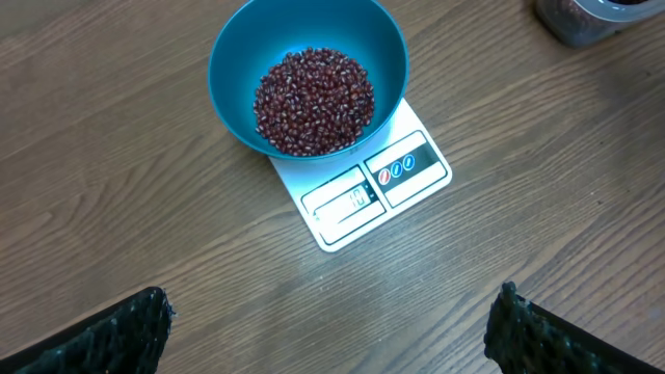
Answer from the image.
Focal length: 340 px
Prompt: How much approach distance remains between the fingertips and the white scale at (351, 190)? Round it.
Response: 23 centimeters

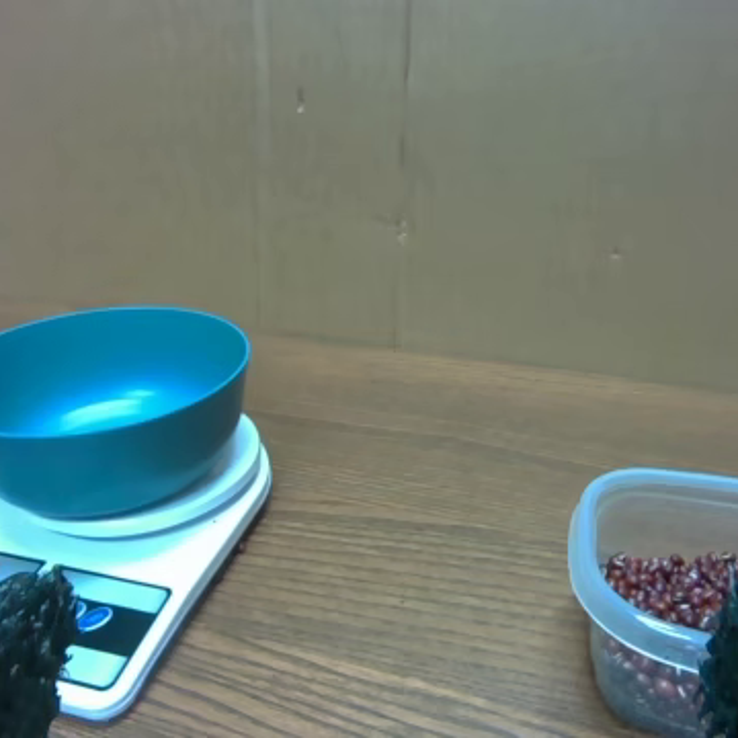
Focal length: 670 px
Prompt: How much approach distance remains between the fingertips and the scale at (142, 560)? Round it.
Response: 19 centimeters

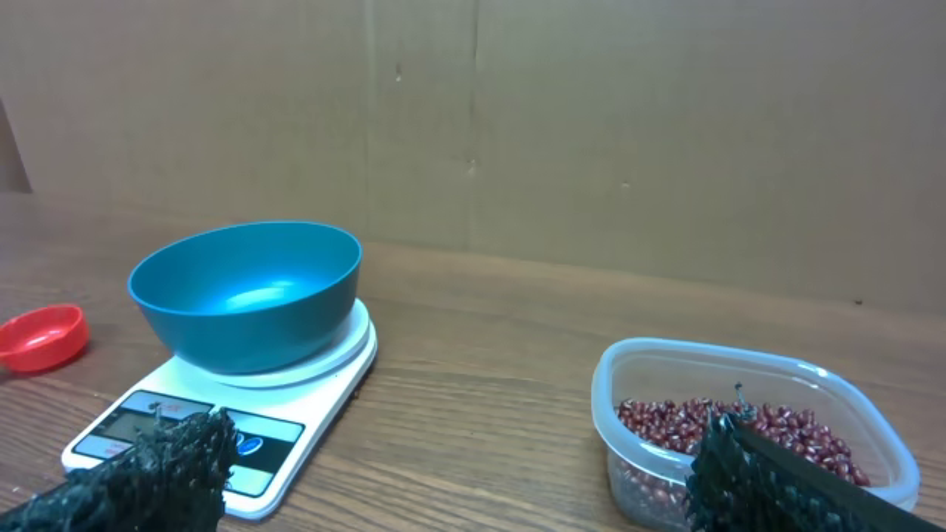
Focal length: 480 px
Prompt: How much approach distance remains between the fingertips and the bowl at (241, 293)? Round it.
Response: 31 centimeters

